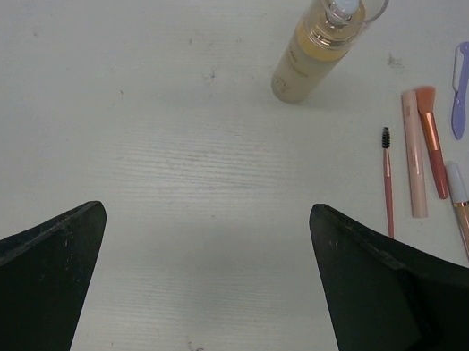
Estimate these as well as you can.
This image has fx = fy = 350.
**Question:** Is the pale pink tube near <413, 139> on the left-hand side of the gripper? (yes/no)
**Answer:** no

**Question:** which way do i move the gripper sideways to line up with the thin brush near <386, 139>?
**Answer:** right

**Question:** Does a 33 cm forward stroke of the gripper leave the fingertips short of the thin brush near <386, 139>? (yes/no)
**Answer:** no

